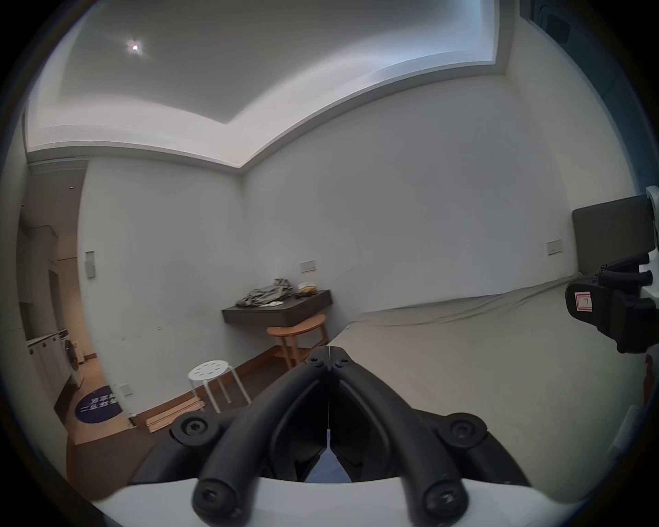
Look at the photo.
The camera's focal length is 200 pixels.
From the camera's point of view, how much farther is the point at [242, 258] than the point at [459, 120] (meters)? Digits only.
Answer: 1.08
What distance is the point at [371, 242] from the camera at (meters)? Digits only.
Answer: 1.56
Is the point at [386, 200] nearer the camera than the point at [246, 214] is? Answer yes or no.
Answer: Yes.
need distance the point at [322, 299] to the point at [371, 242]
Report lengths in meters. Digits only.
Answer: 0.64
Work out how far the point at [354, 207] is from the camera's viewpoint. Report lengths in meters. Digits only.
Answer: 1.59
So how far away from us is the point at [322, 299] in this picture (meters)? Digits only.
Answer: 1.67
